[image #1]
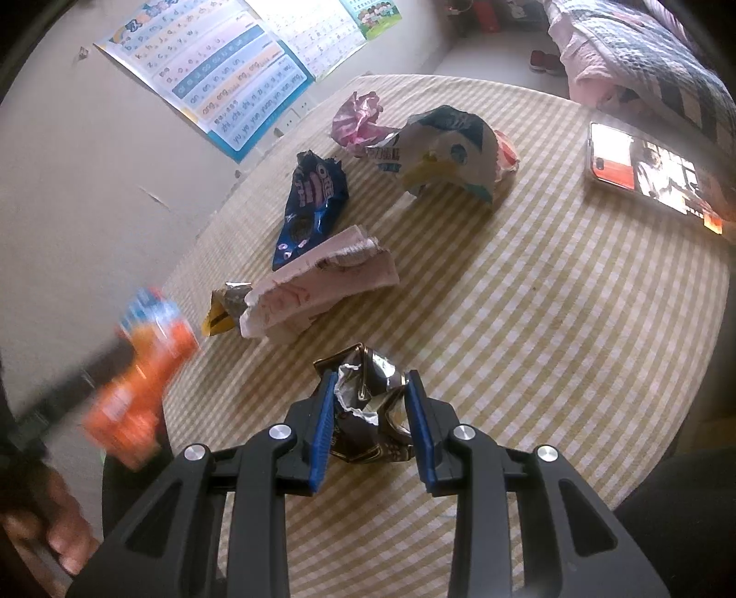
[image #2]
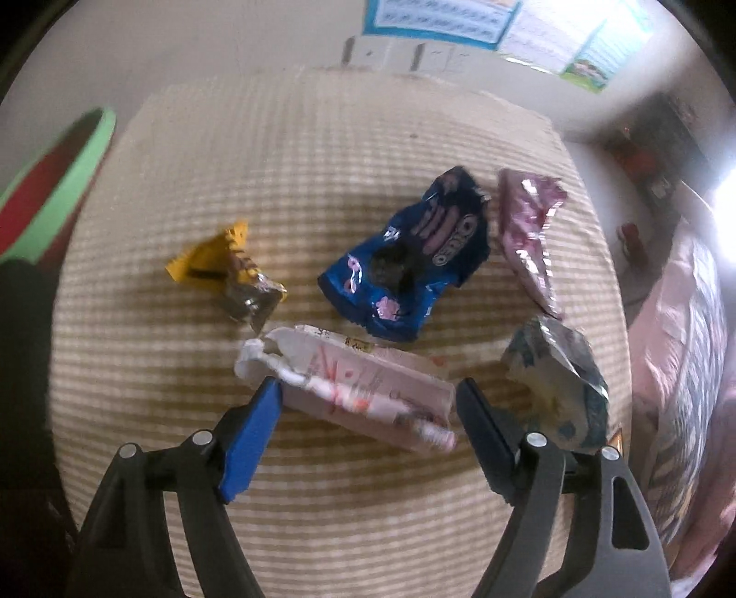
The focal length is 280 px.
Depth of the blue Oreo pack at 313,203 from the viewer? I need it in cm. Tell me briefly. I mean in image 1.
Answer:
Somewhere near 22.6 centimetres.
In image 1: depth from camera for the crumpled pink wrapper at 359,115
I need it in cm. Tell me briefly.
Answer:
Depth: 21.8 centimetres.
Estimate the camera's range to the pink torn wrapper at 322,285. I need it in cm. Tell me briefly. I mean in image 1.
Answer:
16.2 centimetres or so.
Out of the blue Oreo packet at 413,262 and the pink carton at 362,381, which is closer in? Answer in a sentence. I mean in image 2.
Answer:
I'd say the pink carton.
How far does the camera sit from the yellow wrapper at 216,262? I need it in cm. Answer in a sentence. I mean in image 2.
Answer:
The yellow wrapper at 216,262 sits about 12.1 centimetres away.
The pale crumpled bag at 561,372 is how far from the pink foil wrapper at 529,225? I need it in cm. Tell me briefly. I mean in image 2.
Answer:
Roughly 9.5 centimetres in a straight line.
